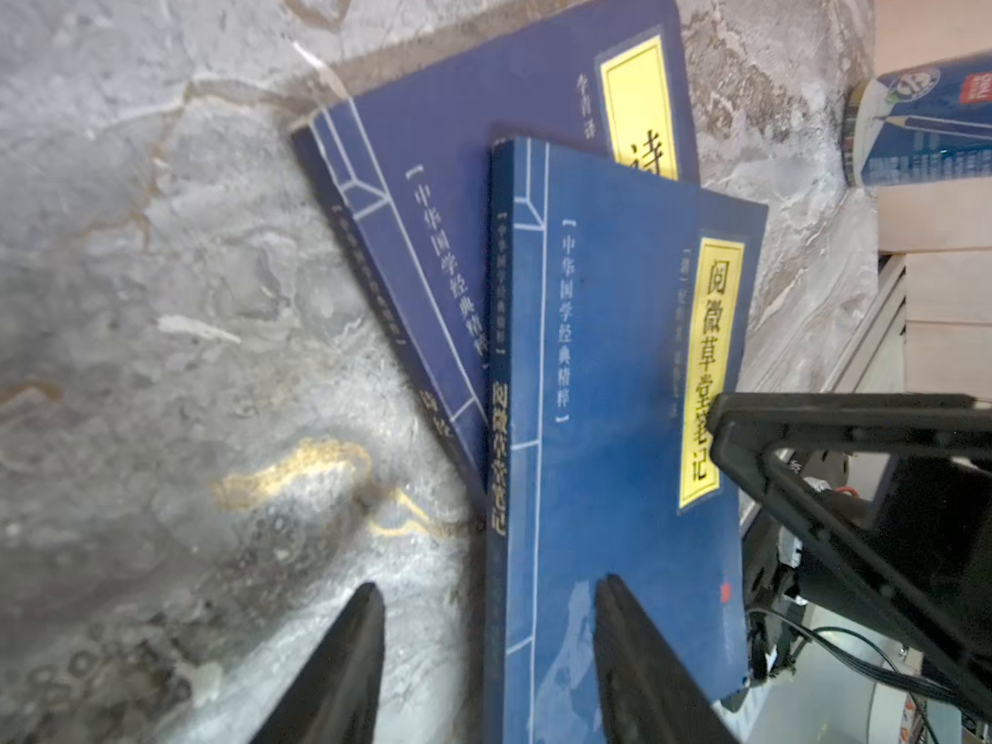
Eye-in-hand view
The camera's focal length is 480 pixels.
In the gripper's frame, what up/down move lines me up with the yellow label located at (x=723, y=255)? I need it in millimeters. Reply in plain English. The up/down move of the end effector in its own frame that lines it up with the yellow label located at (x=723, y=255) is 32 mm up.
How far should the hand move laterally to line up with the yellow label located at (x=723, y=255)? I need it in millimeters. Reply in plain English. The left/right gap between the gripper fingers and the yellow label located at (x=723, y=255) measures 83 mm right.
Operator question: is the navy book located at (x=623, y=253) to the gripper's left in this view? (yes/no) no
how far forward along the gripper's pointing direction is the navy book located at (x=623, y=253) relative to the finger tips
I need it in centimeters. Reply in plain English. Looking down the gripper's axis, the fingertips are behind the navy book located at (x=623, y=253) by 6.6 cm.
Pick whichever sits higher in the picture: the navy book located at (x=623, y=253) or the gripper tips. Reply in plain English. In the picture, the navy book located at (x=623, y=253) appears higher than the gripper tips.
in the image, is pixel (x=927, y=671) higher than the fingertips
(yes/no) No.
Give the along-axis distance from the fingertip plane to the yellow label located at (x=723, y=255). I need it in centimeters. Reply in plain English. For the fingertips to be even with the yellow label located at (x=723, y=255), the arm must advance 10.0 cm.
